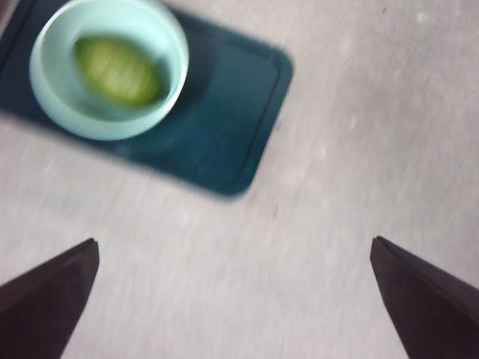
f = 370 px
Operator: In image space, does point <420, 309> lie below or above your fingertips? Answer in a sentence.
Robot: Point <420, 309> appears below the fingertips in the photo.
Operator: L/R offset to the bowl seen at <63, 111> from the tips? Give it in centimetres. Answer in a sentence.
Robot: Laterally, the bowl seen at <63, 111> lies away from the gripper tips by 14.0 centimetres left.
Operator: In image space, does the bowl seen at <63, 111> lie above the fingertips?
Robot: Yes.
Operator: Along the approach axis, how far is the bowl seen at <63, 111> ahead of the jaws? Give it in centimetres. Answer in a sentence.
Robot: The axial distance from the jaws to the bowl seen at <63, 111> is 19.5 centimetres.
